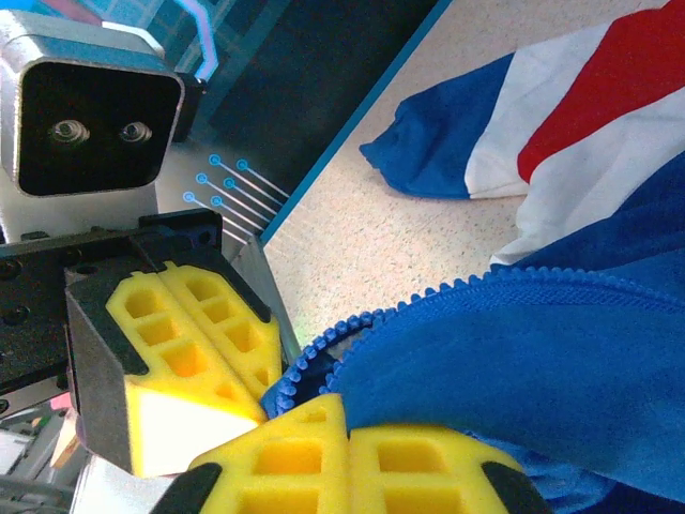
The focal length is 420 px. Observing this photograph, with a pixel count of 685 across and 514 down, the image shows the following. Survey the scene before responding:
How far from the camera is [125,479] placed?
625 millimetres

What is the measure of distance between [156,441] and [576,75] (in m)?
0.36

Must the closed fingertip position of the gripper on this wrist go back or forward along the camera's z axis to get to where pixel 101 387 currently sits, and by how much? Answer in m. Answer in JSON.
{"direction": "forward", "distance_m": 0.022}

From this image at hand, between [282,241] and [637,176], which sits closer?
[637,176]

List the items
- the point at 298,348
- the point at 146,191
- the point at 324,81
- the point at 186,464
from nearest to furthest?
the point at 186,464, the point at 146,191, the point at 298,348, the point at 324,81

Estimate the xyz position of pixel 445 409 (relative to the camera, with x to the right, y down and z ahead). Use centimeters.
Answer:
(1.7, 2.5, 6.9)

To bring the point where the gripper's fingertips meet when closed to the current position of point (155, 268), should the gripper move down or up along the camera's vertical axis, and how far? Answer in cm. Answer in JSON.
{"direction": "up", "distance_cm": 3.2}

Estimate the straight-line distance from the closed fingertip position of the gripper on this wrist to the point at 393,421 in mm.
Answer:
21

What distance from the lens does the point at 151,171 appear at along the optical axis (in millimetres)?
140

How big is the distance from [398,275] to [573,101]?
0.631 ft

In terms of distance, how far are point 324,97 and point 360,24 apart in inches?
4.69

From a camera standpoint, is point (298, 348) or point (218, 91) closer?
point (298, 348)

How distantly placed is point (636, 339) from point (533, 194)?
21.5 cm

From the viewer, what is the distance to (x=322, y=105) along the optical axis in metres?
0.67

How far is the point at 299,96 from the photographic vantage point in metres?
0.65

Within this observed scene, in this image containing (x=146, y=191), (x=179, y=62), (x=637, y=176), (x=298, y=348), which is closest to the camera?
(x=146, y=191)

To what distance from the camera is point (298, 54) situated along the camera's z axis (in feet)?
2.05

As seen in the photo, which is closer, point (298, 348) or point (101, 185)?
point (101, 185)

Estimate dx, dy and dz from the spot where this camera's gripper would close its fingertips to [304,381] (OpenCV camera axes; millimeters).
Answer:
(-12, -3, 16)

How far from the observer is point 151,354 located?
11.1cm

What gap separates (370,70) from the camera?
2.186ft

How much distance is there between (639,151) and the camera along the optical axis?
23.8cm

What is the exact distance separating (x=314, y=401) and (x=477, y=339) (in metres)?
0.04

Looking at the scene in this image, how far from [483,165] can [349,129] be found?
0.37 metres

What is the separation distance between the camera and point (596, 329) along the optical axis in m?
0.08

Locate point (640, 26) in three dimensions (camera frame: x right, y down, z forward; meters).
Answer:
(0.211, -0.167, 0.296)

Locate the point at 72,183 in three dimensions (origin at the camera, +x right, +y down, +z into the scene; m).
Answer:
(-0.081, -0.023, 0.124)
